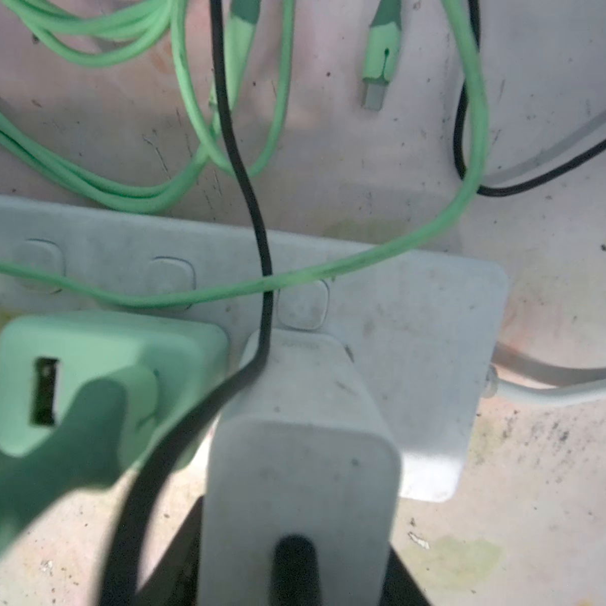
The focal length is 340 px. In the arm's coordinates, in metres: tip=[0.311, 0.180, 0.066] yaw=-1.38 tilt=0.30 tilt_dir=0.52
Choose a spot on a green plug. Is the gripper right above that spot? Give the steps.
Green plug: pixel (387, 21)
Where the gripper would land: (280, 418)
Error right in the picture ≈ 0.035 m
Error up in the picture ≈ 0.136 m
Picture right, in the arm's axes = (cos(yaw), sin(yaw)) = (cos(-1.38), sin(-1.38)) = (0.190, -0.982)
Picture up, in the arm's axes = (-sin(yaw), cos(yaw)) = (0.982, 0.190)
Move = error right · picture right + error up · picture up = 0.035 · (0.190, -0.982) + 0.136 · (0.982, 0.190) = (0.140, -0.009) m
New position = tip + move = (0.311, 0.180) + (0.140, -0.009) = (0.451, 0.171) m
Distance to move = √(0.140² + (-0.009)²) = 0.140 m
Lined up (within 0.02 m)? 0.140 ≥ 0.02, so no
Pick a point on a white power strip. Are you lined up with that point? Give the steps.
White power strip: pixel (413, 314)
Where the gripper would land: (280, 418)
Error right in the picture ≈ 0.043 m
Error up in the picture ≈ 0.049 m
Picture right, in the arm's axes = (cos(yaw), sin(yaw)) = (cos(-1.38), sin(-1.38)) = (0.190, -0.982)
Picture up, in the arm's axes = (-sin(yaw), cos(yaw)) = (0.982, 0.190)
Move = error right · picture right + error up · picture up = 0.043 · (0.190, -0.982) + 0.049 · (0.982, 0.190) = (0.056, -0.033) m
New position = tip + move = (0.311, 0.180) + (0.056, -0.033) = (0.367, 0.147) m
Distance to move = √(0.056² + (-0.033)²) = 0.065 m
Lined up (within 0.02 m)? 0.065 ≥ 0.02, so no
